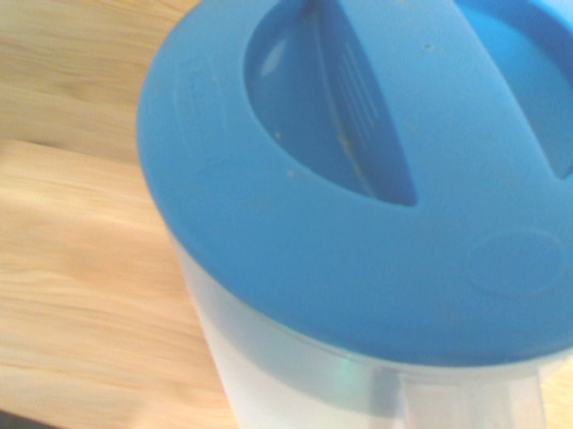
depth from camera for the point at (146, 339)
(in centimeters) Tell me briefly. The camera is 40.2 cm from the point at (146, 339).
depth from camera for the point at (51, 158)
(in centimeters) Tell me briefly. The camera is 46.6 cm from the point at (51, 158).
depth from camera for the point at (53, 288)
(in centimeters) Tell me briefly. The camera is 42.0 cm from the point at (53, 288).
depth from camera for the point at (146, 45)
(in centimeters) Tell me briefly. The camera is 50.8 cm from the point at (146, 45).
